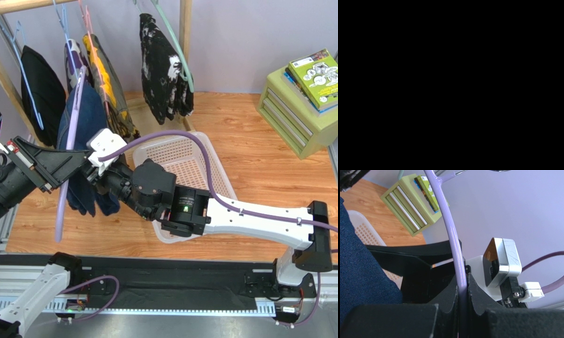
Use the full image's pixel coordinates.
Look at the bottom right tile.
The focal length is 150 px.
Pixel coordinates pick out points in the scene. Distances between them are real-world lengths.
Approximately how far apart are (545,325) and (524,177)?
0.93 metres

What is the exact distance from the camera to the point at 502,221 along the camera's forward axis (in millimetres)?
839

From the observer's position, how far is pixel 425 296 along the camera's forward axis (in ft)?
0.55

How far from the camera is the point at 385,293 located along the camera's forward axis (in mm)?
153

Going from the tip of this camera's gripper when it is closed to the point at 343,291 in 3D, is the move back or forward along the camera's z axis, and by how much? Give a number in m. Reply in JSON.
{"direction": "back", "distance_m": 0.020}

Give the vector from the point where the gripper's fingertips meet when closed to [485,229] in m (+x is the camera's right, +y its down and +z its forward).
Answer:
(0.189, -0.167, 0.741)

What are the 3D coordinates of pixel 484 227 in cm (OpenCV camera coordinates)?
(19.4, -15.9, 89.1)

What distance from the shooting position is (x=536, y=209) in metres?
0.75

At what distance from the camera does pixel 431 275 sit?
17.9 cm

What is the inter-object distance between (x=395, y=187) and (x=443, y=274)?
79.9 cm

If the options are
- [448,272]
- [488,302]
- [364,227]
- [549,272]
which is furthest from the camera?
[549,272]

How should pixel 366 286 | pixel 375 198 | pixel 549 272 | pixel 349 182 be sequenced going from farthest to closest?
pixel 375 198
pixel 549 272
pixel 349 182
pixel 366 286

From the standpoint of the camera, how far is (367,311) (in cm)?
3.5

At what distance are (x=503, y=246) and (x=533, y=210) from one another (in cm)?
74.7

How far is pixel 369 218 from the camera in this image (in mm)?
754

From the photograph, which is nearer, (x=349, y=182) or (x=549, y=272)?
(x=349, y=182)

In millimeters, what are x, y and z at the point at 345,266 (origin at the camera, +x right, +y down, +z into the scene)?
(-88, 10, 132)

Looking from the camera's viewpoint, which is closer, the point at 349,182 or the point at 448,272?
the point at 448,272

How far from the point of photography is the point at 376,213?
2.615 feet

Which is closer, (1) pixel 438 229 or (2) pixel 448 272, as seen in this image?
(2) pixel 448 272

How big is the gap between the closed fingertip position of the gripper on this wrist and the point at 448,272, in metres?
0.03

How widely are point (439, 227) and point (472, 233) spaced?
0.23 m

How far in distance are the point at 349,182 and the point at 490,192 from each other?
665 millimetres

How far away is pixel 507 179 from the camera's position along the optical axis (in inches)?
31.88

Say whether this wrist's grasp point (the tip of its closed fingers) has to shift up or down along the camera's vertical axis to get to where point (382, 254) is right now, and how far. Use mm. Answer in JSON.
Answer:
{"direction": "up", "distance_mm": 20}

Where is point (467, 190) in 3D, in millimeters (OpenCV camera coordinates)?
(99, -386, 925)

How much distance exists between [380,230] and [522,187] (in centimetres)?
76.7
